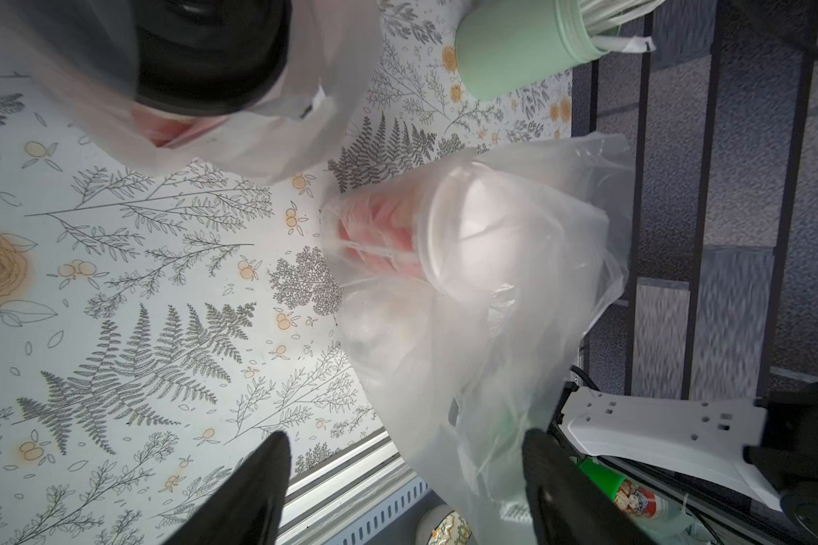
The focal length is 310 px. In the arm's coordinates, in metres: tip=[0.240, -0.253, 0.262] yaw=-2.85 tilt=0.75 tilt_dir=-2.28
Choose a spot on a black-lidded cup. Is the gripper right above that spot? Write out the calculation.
Black-lidded cup: at (211, 54)
Spot straight below the gripper: (240, 307)
Gap right in the image ≈ -0.037 m
Gap up in the image ≈ 0.119 m
Image right, in the arm's axes = (cos(yaw), sin(yaw)) = (cos(-2.85), sin(-2.85)) = (-0.958, -0.287)
Image up, in the arm's axes = (-sin(yaw), cos(yaw)) = (0.287, -0.958)
Move = gap right × image right + gap up × image up = -0.037 × (-0.958, -0.287) + 0.119 × (0.287, -0.958) = (0.070, -0.103) m
Goal = tip + move = (0.240, -0.253) + (0.070, -0.103) = (0.310, -0.356) m
Distance to move = √(0.070² + (-0.103)²) = 0.125 m
Lined up (within 0.02 m)? 0.125 ≥ 0.02, so no
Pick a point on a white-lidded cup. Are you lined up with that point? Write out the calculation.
White-lidded cup: at (472, 244)
Spot straight below the gripper: (240, 307)
Gap right in the image ≈ 0.090 m
Gap up in the image ≈ 0.056 m
Image right, in the arm's axes = (cos(yaw), sin(yaw)) = (cos(-2.85), sin(-2.85)) = (-0.958, -0.287)
Image up, in the arm's axes = (-sin(yaw), cos(yaw)) = (0.287, -0.958)
Move = gap right × image right + gap up × image up = 0.090 × (-0.958, -0.287) + 0.056 × (0.287, -0.958) = (-0.070, -0.079) m
Goal = tip + move = (0.240, -0.253) + (-0.070, -0.079) = (0.170, -0.332) m
Distance to move = √((-0.070)² + (-0.079)²) = 0.106 m
Lined up (within 0.02 m)? 0.106 ≥ 0.02, so no
